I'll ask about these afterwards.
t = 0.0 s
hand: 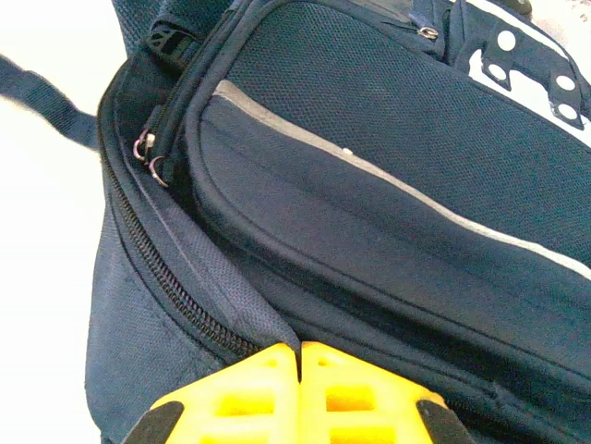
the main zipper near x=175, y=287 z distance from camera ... 97 millimeters
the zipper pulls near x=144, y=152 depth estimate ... 114 millimeters
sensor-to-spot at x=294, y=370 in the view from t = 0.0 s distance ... 76 millimeters
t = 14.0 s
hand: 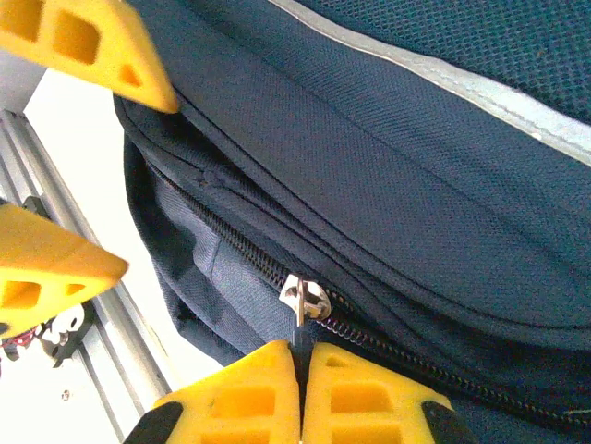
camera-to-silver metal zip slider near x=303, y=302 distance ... 86 millimeters
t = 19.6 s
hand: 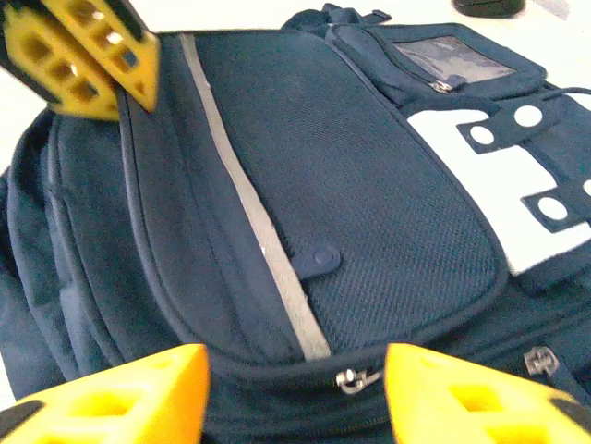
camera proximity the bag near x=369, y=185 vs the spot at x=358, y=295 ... The spot at x=358, y=295
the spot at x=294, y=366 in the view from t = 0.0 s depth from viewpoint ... 77 millimeters
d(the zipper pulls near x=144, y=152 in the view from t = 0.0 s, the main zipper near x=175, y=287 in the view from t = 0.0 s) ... 46 millimeters
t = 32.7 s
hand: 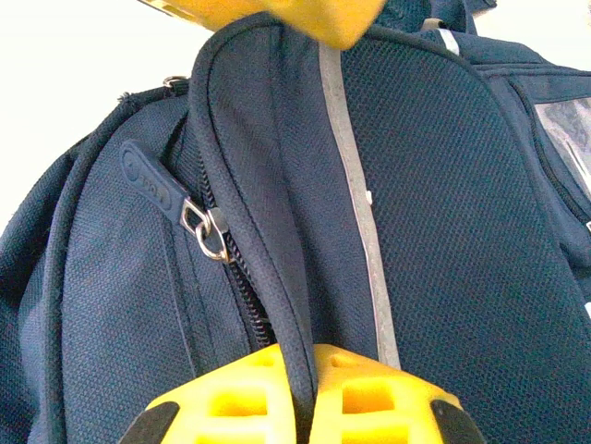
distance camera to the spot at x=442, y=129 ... 146 millimeters
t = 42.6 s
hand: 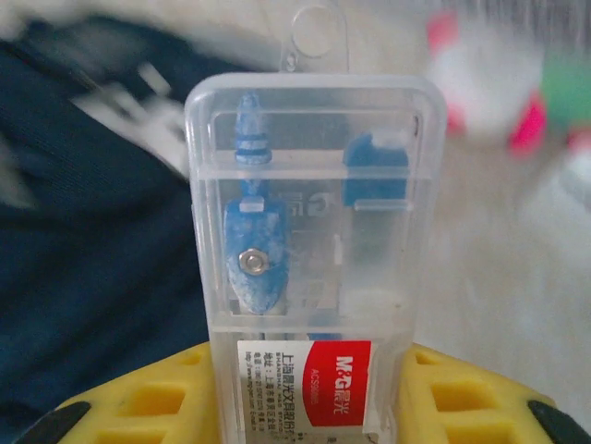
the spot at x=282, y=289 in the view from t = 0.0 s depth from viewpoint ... 109 millimeters
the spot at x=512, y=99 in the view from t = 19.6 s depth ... 246 millimeters
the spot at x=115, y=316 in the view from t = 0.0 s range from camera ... 114 millimeters
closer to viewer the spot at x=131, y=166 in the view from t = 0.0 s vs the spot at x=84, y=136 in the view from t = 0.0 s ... The spot at x=131, y=166 in the view from t = 0.0 s
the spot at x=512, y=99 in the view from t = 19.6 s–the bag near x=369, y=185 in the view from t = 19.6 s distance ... 152 millimeters
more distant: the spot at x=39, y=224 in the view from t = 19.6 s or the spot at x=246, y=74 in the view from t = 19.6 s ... The spot at x=246, y=74 in the view from t = 19.6 s
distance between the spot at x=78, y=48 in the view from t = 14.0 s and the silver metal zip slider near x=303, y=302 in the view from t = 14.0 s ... 92 millimeters
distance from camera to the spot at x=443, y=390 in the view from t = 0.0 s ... 109 millimeters
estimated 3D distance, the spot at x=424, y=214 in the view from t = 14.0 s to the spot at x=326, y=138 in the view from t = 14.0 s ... 36 millimeters
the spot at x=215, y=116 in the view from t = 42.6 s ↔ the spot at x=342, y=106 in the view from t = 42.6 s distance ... 25 millimeters
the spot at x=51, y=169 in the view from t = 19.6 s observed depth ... 162 millimeters
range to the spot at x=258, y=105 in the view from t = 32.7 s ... 109 millimeters
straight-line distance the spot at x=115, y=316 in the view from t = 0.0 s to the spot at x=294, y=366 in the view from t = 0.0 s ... 67 millimeters
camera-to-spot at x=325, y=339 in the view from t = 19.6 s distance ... 126 millimeters
